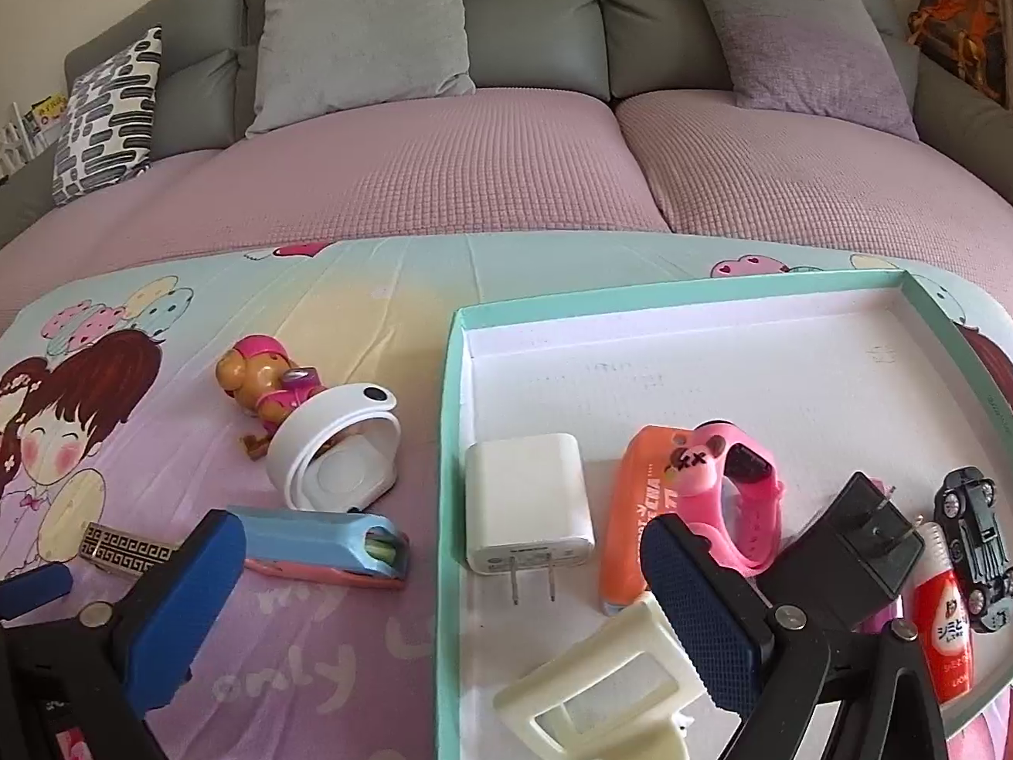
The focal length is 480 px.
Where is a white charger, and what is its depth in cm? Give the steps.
Location: (526, 500)
Opposite edges: (466, 526), (588, 512)
Apparent span = sqrt((588 - 466)^2 + (526 - 512)^2) = 123 px
Physical span: about 4.0 cm
Distance = focal length * physical span / apparent span = 480 * 4.0 / 123 = 15.6 cm
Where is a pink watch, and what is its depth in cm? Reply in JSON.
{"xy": [719, 451], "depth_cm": 11.8}
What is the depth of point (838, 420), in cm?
16.4
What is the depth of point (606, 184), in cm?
39.5
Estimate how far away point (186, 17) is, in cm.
78.6
